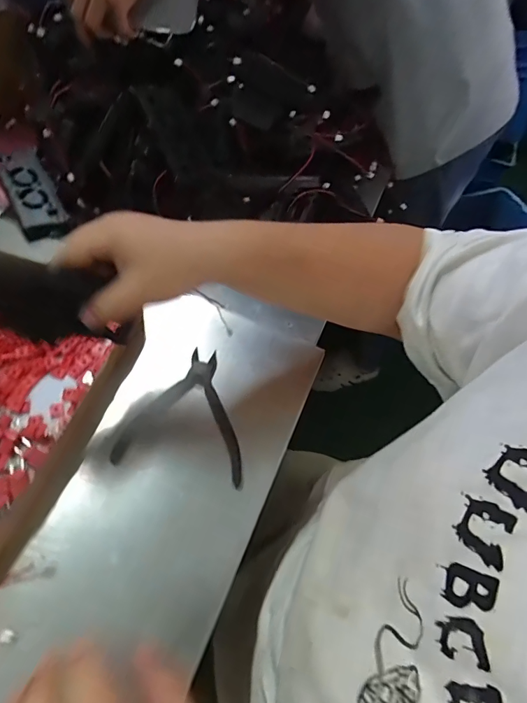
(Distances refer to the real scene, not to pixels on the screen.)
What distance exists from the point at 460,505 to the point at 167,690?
0.673 ft

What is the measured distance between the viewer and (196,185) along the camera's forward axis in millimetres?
539

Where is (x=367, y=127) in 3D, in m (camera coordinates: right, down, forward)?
(0.159, -0.350, 0.661)

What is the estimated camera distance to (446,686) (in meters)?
0.221

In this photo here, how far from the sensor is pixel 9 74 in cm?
58.9

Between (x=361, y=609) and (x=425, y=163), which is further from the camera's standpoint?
(x=425, y=163)

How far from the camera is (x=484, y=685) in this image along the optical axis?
0.205 meters

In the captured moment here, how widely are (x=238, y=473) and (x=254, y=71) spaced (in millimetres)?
598

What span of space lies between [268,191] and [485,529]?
427 millimetres

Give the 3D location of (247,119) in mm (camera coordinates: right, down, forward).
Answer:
(-23, -302, 539)

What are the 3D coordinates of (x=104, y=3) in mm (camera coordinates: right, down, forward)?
(-211, -459, 530)

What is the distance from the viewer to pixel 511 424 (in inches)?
10.06

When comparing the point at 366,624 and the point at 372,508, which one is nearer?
the point at 366,624

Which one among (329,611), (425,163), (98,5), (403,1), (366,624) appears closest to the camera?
(366,624)

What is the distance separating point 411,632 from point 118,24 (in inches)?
29.35

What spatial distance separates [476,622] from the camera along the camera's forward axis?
0.715 ft

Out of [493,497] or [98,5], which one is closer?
[493,497]

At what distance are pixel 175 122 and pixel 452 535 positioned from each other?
1.843 ft

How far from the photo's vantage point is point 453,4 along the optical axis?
56.4cm

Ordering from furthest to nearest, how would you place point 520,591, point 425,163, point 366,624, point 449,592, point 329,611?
point 425,163
point 329,611
point 366,624
point 449,592
point 520,591

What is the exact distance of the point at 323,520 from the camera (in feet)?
1.315

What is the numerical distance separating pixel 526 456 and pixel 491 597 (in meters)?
0.074

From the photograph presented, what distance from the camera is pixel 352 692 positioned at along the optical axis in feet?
0.880
